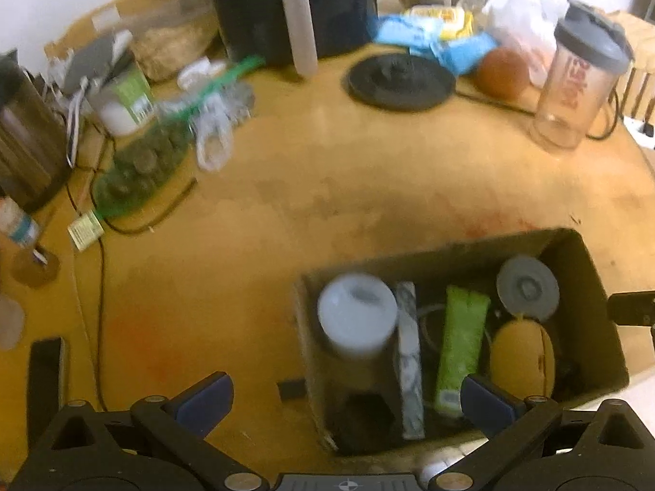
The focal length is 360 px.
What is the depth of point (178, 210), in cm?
37.5
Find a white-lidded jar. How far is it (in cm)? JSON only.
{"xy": [357, 313], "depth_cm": 24.6}
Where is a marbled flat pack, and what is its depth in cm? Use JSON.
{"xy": [410, 358], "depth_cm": 25.6}
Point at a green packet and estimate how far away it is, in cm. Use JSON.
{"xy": [461, 344], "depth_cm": 25.0}
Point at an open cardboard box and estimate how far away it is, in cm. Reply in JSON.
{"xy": [586, 272], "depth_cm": 24.4}
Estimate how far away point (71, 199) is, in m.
0.399
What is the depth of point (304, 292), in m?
0.249
